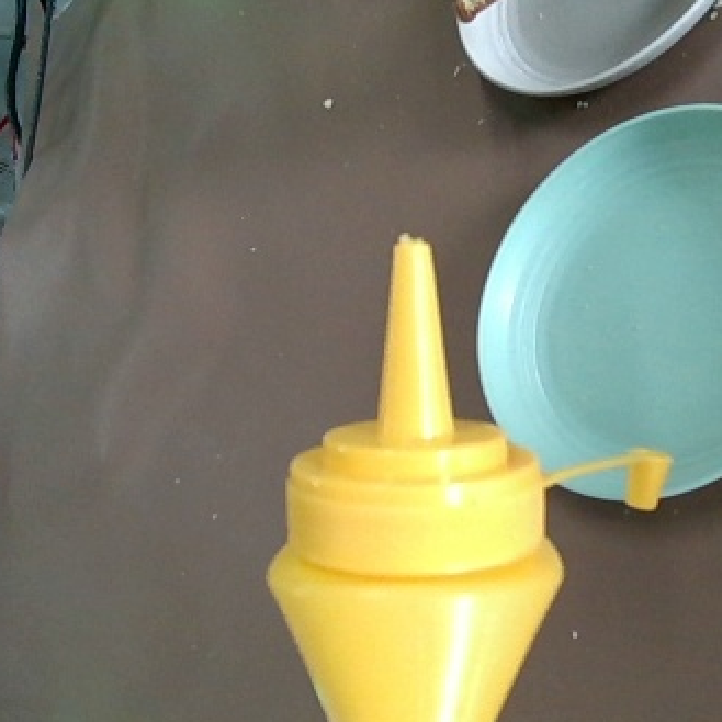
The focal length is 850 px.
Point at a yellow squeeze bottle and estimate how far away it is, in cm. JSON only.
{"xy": [415, 573], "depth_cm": 11.1}
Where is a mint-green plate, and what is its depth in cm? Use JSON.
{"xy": [668, 297], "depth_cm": 42.8}
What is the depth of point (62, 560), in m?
0.738
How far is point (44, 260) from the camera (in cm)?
86.7
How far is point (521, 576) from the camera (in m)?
0.116
